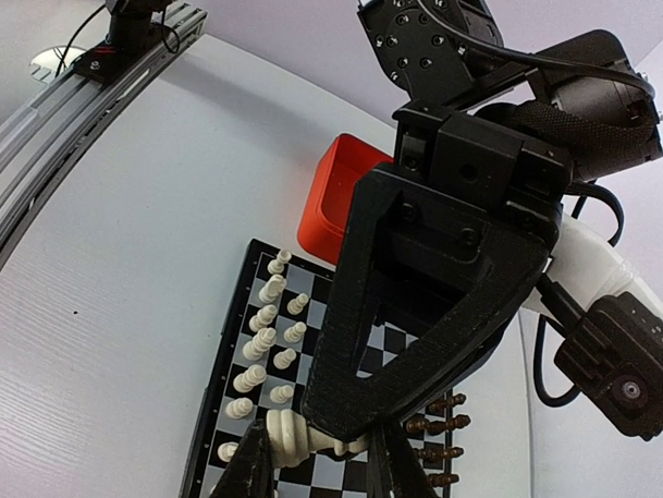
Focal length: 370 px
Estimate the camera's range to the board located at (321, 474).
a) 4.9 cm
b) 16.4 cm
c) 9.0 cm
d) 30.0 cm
d)
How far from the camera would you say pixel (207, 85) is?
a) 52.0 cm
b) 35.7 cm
a)
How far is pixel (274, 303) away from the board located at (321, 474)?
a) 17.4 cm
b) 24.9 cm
a)
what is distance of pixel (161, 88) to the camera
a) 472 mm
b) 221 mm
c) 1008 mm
a)
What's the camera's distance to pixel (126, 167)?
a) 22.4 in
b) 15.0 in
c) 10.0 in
b)
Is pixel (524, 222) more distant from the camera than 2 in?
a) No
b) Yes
b)
